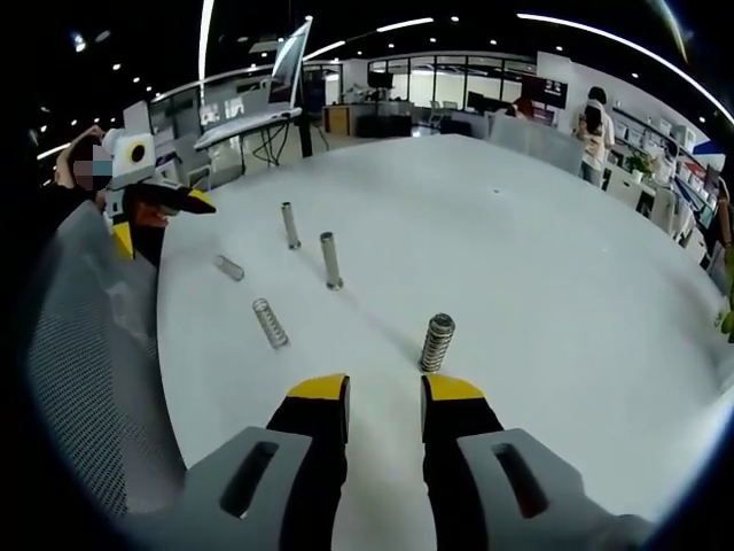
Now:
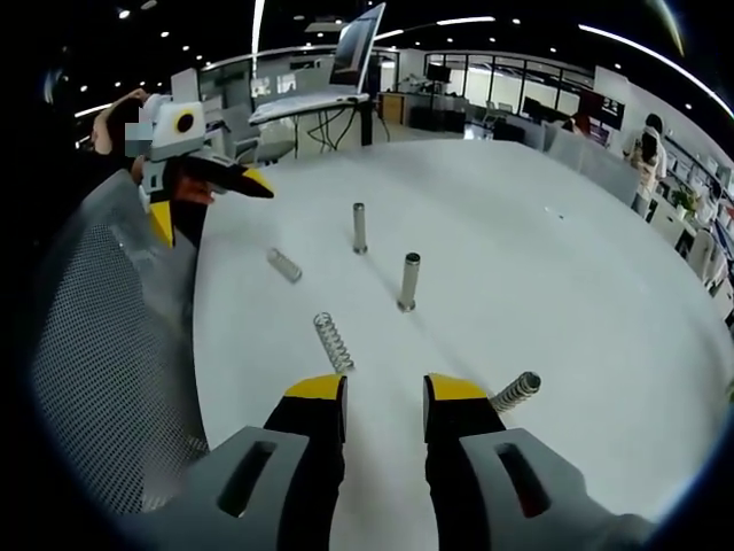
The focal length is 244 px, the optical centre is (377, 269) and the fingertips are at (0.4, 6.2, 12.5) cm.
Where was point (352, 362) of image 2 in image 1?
[287, 338]
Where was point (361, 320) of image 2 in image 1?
[295, 303]
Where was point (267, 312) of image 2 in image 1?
[217, 309]
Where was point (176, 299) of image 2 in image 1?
[141, 313]
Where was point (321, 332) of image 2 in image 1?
[260, 316]
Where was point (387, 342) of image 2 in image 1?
[318, 318]
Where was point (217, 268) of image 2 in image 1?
[175, 282]
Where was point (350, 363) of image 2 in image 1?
[285, 339]
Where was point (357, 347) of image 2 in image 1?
[292, 325]
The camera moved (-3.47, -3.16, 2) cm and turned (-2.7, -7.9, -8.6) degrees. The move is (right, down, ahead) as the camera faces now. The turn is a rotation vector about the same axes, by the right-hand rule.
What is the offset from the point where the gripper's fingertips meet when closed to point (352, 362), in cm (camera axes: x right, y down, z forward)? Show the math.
Same point in image 1: (287, 338)
Lens distortion: small
Without the rotation = (287, 338) rotated by (2.7, 7.9, 8.6) degrees = (316, 312)
Disparity in y = 312 - 362 = -50 px
Pixels from centre = 312 - 269 = 43 px
Depth = (focal length * move down - pixels from centre * move ahead) / disparity = (244 * (-3.16) - 43 * 2) / (-50) = (-771.04 - 86) / (-50) = -857.04 / (-50) = 17.1 cm
Right of the camera ~ -1.8 cm
Down from the camera ~ 6.8 cm
Offset = (right, down, depth) - fingertips = (-1.8, 6.8, 17.1) - (0.4, 6.2, 12.5) = (-2.2, 0.6, 4.6) cm
Between the fingers? no
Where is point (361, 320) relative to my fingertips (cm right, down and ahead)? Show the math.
Same point in image 1: (295, 303)
Lens distortion: small
Without the rotation = (295, 303) rotated by (2.7, 7.9, 8.6) degrees = (328, 281)
Disparity in y = 281 - 320 = -39 px
Pixels from centre = 281 - 269 = 12 px
Depth = (focal length * move down - pixels from centre * move ahead) / disparity = (244 * (-3.16) - 12 * 2) / (-39) = (-771.04 - 24) / (-39) = -795.04 / (-39) = 20.4 cm
Right of the camera = (x - centre x) * depth / focal length = (361 - 377) * 20.4 / 244 = -1.3 cm
Down from the camera = (y - centre y) * depth / focal length = (320 - 269) * 20.4 / 244 = 4.3 cm
Offset = (right, down, depth) - fingertips = (-1.3, 4.3, 20.4) - (0.4, 6.2, 12.5) = (-1.7, -1.9, 7.9) cm
Between the fingers? no
